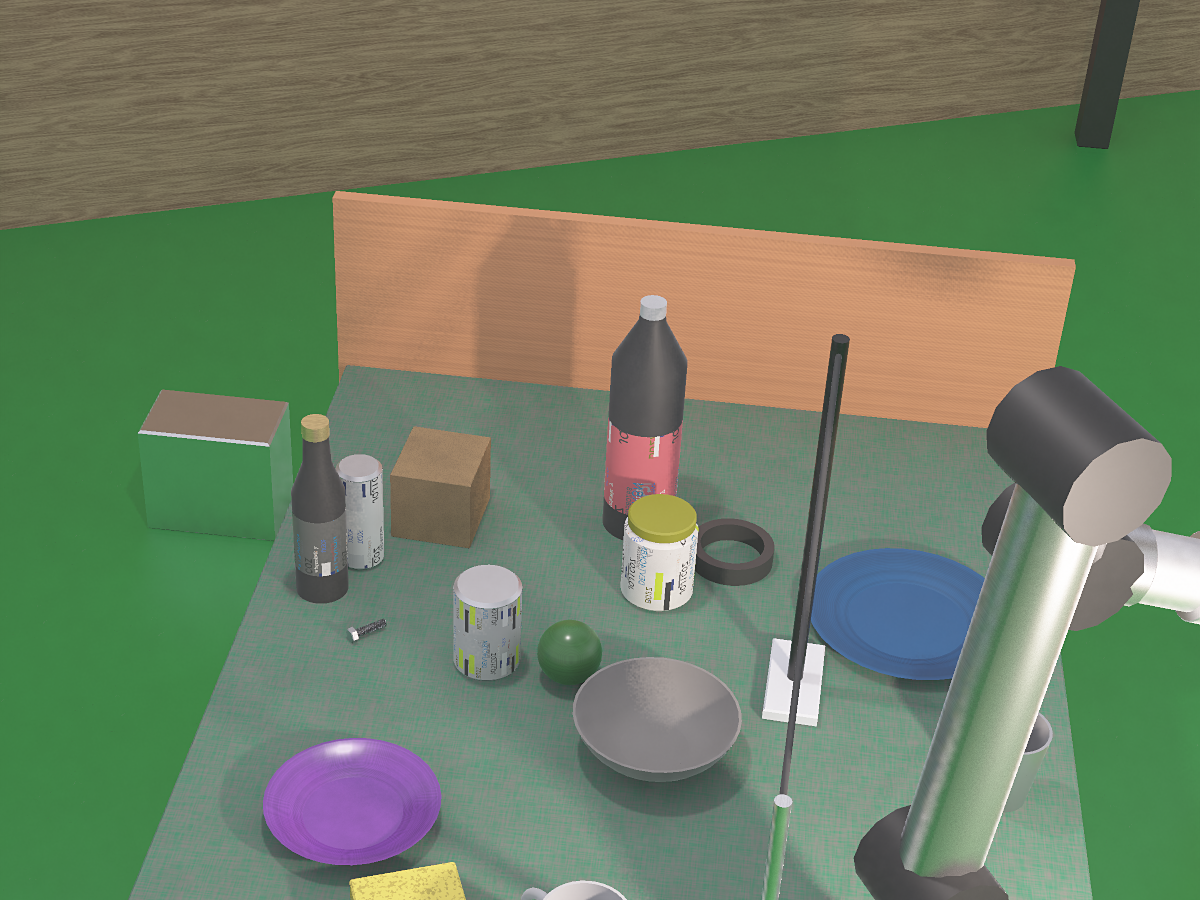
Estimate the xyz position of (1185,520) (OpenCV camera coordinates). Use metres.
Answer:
(1.058, 0.127, 3.537)

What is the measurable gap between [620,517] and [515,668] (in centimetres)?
27.7

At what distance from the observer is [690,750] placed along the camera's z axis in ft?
6.761

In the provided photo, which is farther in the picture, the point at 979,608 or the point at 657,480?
the point at 657,480

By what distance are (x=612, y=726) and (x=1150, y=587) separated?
0.645 metres

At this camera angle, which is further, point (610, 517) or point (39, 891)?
point (39, 891)

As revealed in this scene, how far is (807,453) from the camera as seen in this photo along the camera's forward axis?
99.64 inches

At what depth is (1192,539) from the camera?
168.3cm

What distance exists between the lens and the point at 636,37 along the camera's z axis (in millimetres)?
4471

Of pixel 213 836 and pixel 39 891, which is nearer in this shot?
pixel 213 836

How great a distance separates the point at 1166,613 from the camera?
10.871 feet

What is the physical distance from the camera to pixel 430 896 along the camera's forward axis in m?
1.839

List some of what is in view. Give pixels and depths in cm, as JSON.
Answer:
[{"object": "ball", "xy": [569, 652], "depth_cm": 209.8}]

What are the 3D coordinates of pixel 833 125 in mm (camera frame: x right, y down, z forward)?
(572, -794, 4789)

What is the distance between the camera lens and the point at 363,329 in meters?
2.619

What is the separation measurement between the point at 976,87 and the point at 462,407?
2684mm

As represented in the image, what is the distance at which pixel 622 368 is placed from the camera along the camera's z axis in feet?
7.337

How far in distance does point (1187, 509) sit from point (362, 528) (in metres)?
1.879
